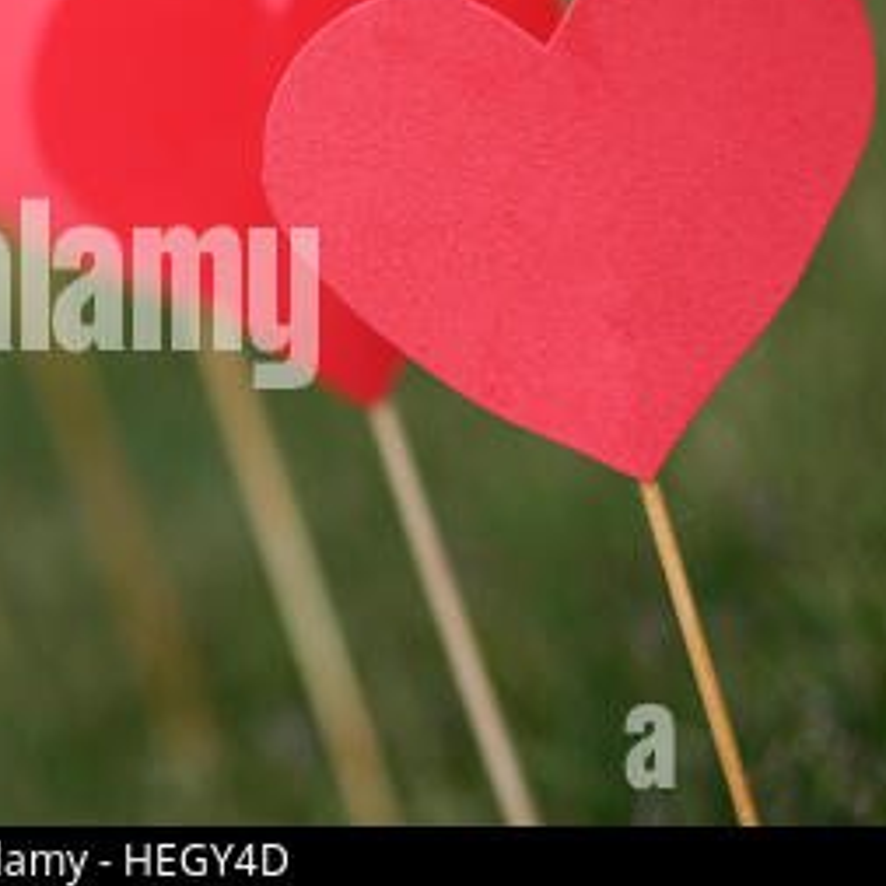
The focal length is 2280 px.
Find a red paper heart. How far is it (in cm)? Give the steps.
Location: (583, 173)
Opposite edges: (323, 271), (870, 68)
Apparent span = √((870 - 323)² + (271 - 68)²) = 583 px
Physical span ≈ 7.6 cm
Distance from the camera = focal length × physical span / apparent span = 2280 × 7.6 / 583 = 29.7 cm
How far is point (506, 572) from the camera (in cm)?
45.2
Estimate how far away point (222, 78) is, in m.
0.328
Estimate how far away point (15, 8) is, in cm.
36.8
